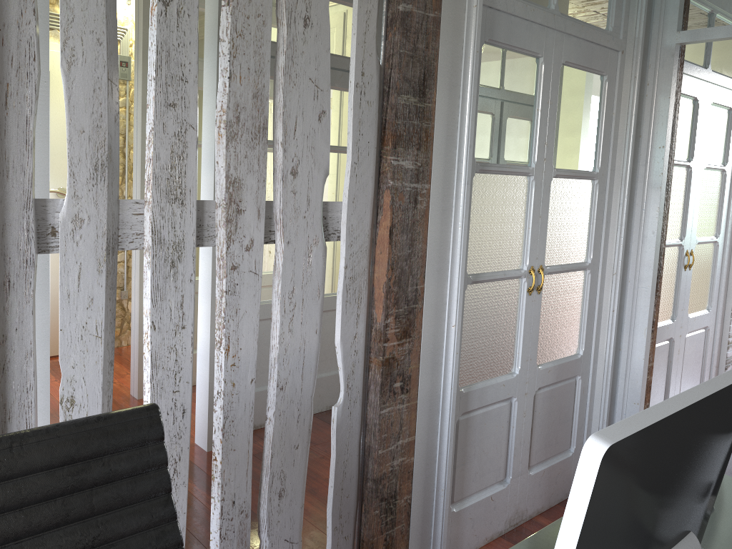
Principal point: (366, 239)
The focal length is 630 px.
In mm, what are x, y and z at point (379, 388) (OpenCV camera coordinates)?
(44, 475, 2010)

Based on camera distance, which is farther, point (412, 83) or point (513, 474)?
point (513, 474)

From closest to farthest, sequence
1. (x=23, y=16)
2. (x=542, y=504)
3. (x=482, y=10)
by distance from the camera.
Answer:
(x=23, y=16)
(x=482, y=10)
(x=542, y=504)

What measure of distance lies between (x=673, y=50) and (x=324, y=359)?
2517 mm

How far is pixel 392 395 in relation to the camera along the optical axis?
205 centimetres

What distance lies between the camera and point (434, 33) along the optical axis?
78.6 inches

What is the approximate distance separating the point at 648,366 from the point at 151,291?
8.06 ft

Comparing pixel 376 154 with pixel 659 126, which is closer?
pixel 376 154

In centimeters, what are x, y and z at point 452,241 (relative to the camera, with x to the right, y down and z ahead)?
(30, 1, 215)

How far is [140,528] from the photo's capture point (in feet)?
3.84

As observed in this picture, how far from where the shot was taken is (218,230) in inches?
64.1

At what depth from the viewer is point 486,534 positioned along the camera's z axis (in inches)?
102

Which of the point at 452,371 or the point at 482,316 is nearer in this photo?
the point at 452,371

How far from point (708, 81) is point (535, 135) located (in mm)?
1652

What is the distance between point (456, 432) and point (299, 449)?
76cm

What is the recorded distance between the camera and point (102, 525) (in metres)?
1.13

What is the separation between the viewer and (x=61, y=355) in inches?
54.9

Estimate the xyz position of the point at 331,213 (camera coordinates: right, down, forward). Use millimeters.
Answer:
(-103, -76, 1878)

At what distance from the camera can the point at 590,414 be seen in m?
3.03

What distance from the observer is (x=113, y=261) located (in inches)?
57.4

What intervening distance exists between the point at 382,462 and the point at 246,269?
0.83m

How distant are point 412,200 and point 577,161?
1089 millimetres

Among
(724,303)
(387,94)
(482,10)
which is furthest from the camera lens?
(724,303)
